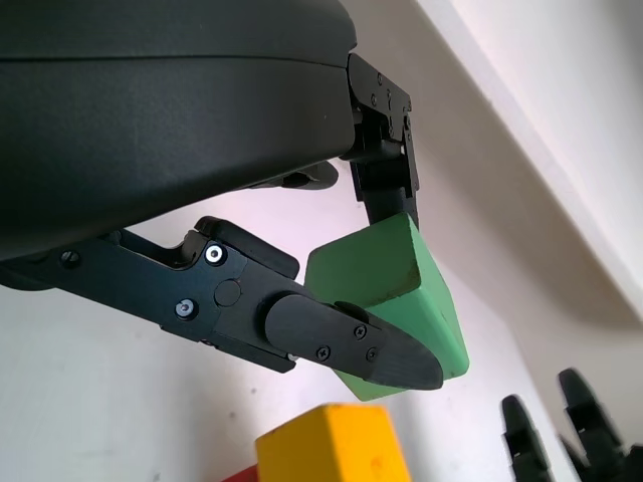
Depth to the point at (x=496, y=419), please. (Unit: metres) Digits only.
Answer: 0.499
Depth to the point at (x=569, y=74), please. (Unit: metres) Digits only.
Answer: 0.628
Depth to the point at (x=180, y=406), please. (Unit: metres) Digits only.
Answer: 0.214
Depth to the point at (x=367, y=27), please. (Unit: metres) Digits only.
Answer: 0.518
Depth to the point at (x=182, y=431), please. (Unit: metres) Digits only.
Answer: 0.207
